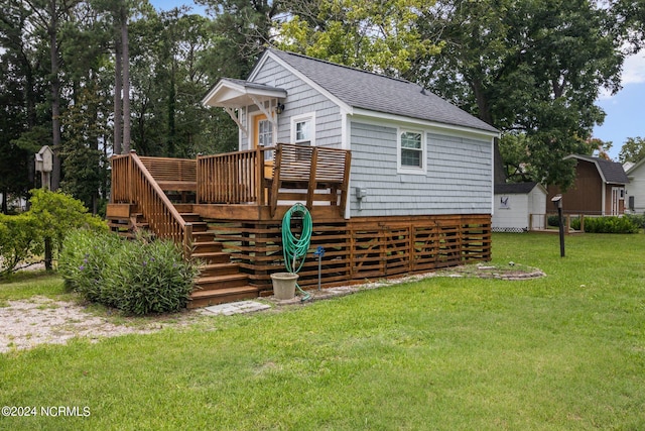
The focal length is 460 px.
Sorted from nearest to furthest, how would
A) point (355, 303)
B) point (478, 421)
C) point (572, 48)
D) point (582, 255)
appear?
point (478, 421) → point (355, 303) → point (582, 255) → point (572, 48)

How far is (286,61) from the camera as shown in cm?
980

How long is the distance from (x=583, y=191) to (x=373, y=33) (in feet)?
49.7

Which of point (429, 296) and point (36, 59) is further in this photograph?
point (36, 59)

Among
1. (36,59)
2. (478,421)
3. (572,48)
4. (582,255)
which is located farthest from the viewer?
(36,59)

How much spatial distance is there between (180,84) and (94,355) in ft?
84.3

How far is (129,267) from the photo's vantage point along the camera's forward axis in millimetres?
6059

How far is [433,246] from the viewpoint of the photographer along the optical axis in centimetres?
1037

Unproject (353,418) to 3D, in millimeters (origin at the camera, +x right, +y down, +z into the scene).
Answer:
(202, 1331, 3053)

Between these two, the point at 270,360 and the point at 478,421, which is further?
the point at 270,360

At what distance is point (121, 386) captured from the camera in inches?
141

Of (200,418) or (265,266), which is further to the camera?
(265,266)

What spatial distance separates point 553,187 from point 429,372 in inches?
1083

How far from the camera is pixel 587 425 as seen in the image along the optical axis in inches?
119

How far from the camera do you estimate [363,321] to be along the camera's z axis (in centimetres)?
561

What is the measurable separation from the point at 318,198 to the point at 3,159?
28360 millimetres

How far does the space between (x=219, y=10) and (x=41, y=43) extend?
518 inches

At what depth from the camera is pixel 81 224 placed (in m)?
10.2

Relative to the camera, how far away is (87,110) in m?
25.8

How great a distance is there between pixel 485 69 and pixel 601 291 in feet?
59.2

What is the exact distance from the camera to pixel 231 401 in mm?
3309

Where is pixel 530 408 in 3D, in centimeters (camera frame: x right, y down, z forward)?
(146, 135, 325)

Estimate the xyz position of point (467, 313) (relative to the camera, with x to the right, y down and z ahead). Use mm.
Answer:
(1881, 1271, 6043)
